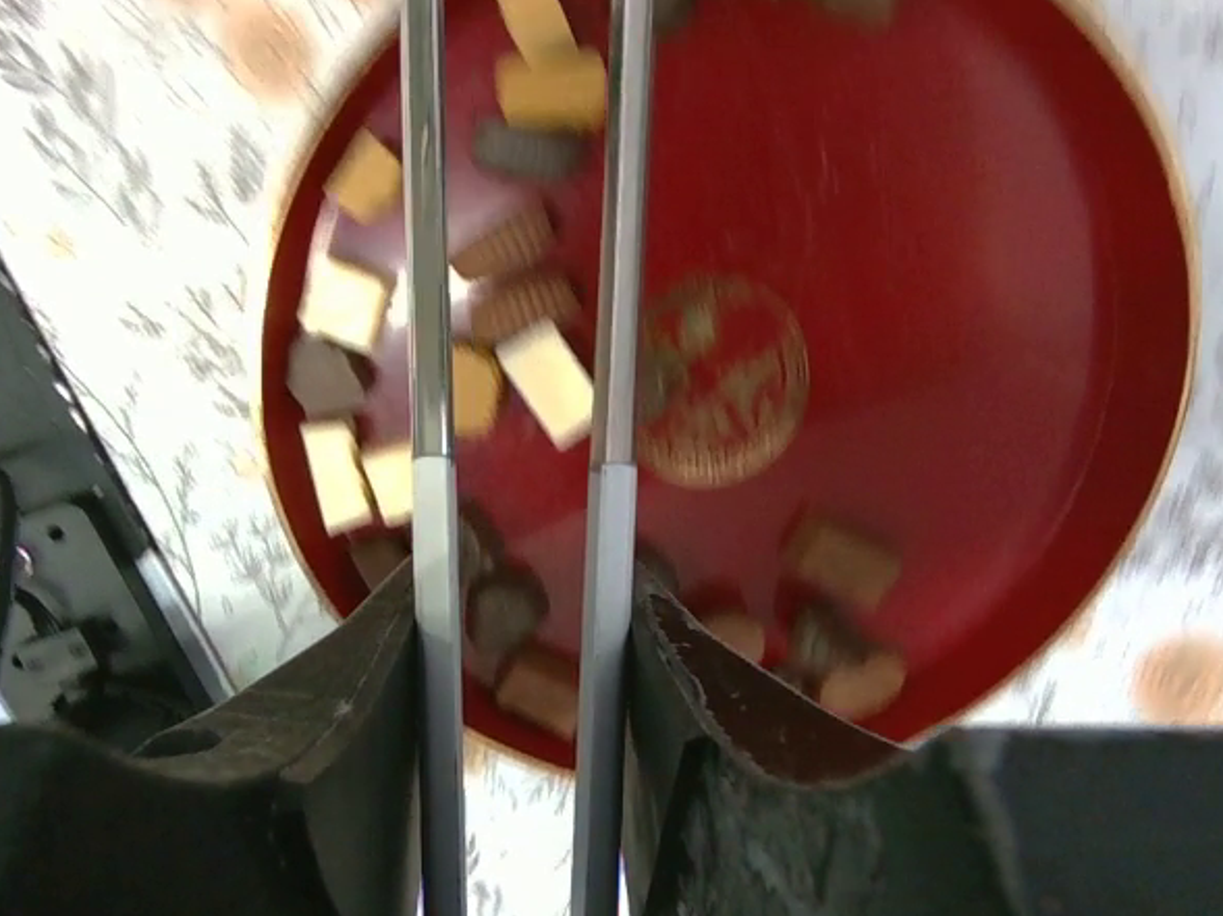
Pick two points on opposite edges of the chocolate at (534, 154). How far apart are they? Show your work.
True size ≈ 3.4 cm
Edges: (475, 144), (583, 163)
Size in pixels = sqrt((583 - 475)^2 + (163 - 144)^2) = 110 px
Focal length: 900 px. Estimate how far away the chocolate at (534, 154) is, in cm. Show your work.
Distance = focal length * true size / size in pixels = 900 * 3.4 / 110 = 27.8 cm
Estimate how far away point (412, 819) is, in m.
0.121
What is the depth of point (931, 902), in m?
0.041
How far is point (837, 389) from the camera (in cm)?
31.1
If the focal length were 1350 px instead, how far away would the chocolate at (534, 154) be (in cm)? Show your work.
Distance = focal length * true size / size in pixels = 1350 * 3.4 / 110 = 41.7 cm
